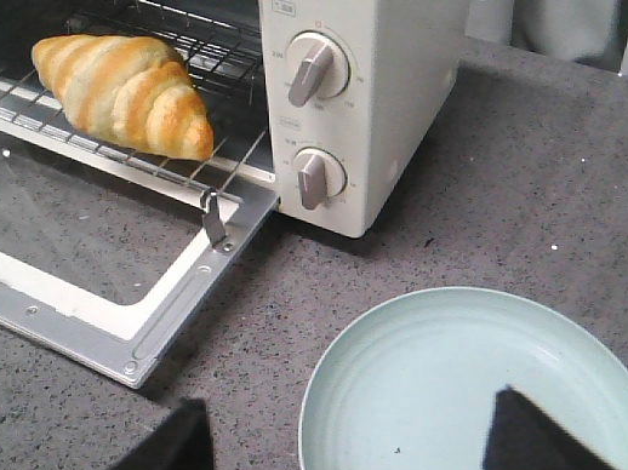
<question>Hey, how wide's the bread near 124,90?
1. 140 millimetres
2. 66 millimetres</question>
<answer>2. 66 millimetres</answer>
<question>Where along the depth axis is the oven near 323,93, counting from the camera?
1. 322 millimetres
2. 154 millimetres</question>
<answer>1. 322 millimetres</answer>
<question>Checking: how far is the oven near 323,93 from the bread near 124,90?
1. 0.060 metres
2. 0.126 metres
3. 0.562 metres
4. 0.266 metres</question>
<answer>2. 0.126 metres</answer>
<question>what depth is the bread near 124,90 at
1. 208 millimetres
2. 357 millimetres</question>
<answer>2. 357 millimetres</answer>
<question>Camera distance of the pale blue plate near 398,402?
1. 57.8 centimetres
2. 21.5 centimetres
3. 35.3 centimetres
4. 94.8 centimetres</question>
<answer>3. 35.3 centimetres</answer>
